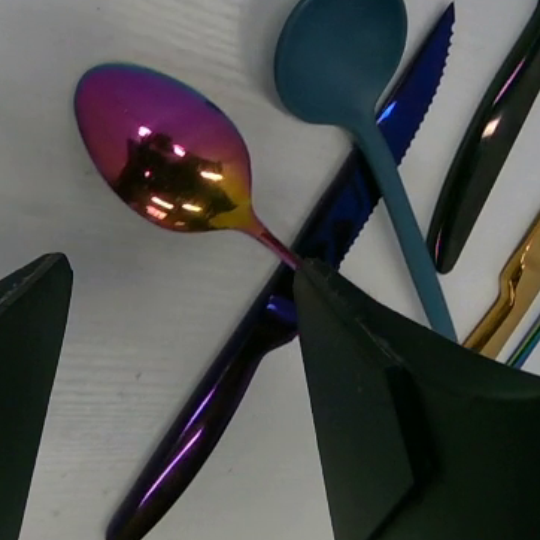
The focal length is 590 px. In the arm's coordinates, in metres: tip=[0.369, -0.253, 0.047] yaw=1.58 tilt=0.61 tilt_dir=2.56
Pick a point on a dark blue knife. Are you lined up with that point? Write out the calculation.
Dark blue knife: at (336, 215)
Where the gripper would land, going straight down: (155, 232)
Offset right in the image ≈ 0.058 m
Offset up in the image ≈ -0.002 m
Image right, in the arm's axes = (cos(yaw), sin(yaw)) = (cos(1.58), sin(1.58)) = (-0.009, 1.000)
Image up, in the arm's axes = (-sin(yaw), cos(yaw)) = (-1.000, -0.009)
Move = offset right × image right + offset up × image up = 0.058 × (-0.009, 1.000) + (-0.002) × (-1.000, -0.009) = (0.001, 0.058) m
Goal = tip + move = (0.369, -0.253) + (0.001, 0.058) = (0.370, -0.195) m
Length of the move = √(0.001² + 0.058²) = 0.058 m
Lined up (within 0.02 m)? 0.058 ≥ 0.02, so no
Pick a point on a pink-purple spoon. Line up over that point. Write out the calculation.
Pink-purple spoon: at (166, 167)
Where the gripper would land, going straight down: (155, 232)
Offset right in the image ≈ 0.000 m
Offset up in the image ≈ 0.024 m
Image right, in the arm's axes = (cos(yaw), sin(yaw)) = (cos(1.58), sin(1.58)) = (-0.009, 1.000)
Image up, in the arm's axes = (-sin(yaw), cos(yaw)) = (-1.000, -0.009)
Move = offset right × image right + offset up × image up = 0.000 × (-0.009, 1.000) + 0.024 × (-1.000, -0.009) = (-0.024, 0.000) m
Goal = tip + move = (0.369, -0.253) + (-0.024, 0.000) = (0.345, -0.253) m
Length of the move = √((-0.024)² + 0.000²) = 0.024 m
Already lined up (within 0.02 m)? 0.024 ≥ 0.02, so no
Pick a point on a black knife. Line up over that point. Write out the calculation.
Black knife: at (522, 58)
Where the gripper would land, going straight down: (155, 232)
Offset right in the image ≈ 0.119 m
Offset up in the image ≈ 0.045 m
Image right, in the arm's axes = (cos(yaw), sin(yaw)) = (cos(1.58), sin(1.58)) = (-0.009, 1.000)
Image up, in the arm's axes = (-sin(yaw), cos(yaw)) = (-1.000, -0.009)
Move = offset right × image right + offset up × image up = 0.119 × (-0.009, 1.000) + 0.045 × (-1.000, -0.009) = (-0.046, 0.119) m
Goal = tip + move = (0.369, -0.253) + (-0.046, 0.119) = (0.323, -0.134) m
Length of the move = √((-0.046)² + 0.119²) = 0.128 m
Already lined up (within 0.02 m)? 0.128 ≥ 0.02, so no
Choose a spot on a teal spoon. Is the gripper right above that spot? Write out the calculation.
Teal spoon: at (342, 44)
Where the gripper would land, going straight down: (155, 232)
Offset right in the image ≈ 0.048 m
Offset up in the image ≈ 0.053 m
Image right, in the arm's axes = (cos(yaw), sin(yaw)) = (cos(1.58), sin(1.58)) = (-0.009, 1.000)
Image up, in the arm's axes = (-sin(yaw), cos(yaw)) = (-1.000, -0.009)
Move = offset right × image right + offset up × image up = 0.048 × (-0.009, 1.000) + 0.053 × (-1.000, -0.009) = (-0.053, 0.048) m
Goal = tip + move = (0.369, -0.253) + (-0.053, 0.048) = (0.316, -0.205) m
Length of the move = √((-0.053)² + 0.048²) = 0.072 m
Lined up (within 0.02 m)? 0.072 ≥ 0.02, so no
